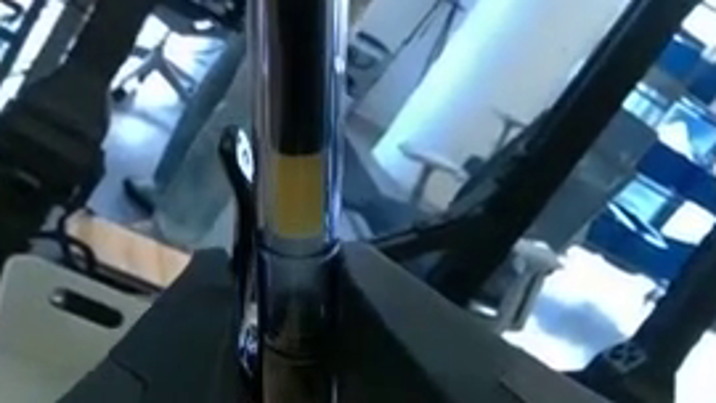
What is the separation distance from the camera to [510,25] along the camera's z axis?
484.7 centimetres

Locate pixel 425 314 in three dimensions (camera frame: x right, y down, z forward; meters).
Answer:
(0.006, 0.011, 0.088)

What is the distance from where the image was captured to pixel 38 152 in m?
0.62

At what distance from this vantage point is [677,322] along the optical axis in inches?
36.12

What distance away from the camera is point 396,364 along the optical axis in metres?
0.08

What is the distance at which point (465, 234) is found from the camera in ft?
2.47

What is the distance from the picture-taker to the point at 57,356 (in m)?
0.60

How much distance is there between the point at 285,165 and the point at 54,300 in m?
0.55

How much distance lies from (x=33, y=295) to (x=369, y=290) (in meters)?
0.54

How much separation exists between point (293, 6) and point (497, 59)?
4.92 m

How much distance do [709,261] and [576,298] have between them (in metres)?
3.11

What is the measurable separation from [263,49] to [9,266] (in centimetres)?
52.8

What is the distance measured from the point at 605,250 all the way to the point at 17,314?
13.171 feet

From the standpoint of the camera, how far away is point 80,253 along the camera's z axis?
70.5 centimetres

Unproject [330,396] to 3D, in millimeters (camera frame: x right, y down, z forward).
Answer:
(-4, 24, 108)

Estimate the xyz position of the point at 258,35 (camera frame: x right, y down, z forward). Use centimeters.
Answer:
(-1.0, -1.6, 8.3)

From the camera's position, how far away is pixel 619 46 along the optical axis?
70.4 centimetres

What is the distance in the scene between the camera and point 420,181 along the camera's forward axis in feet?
12.84
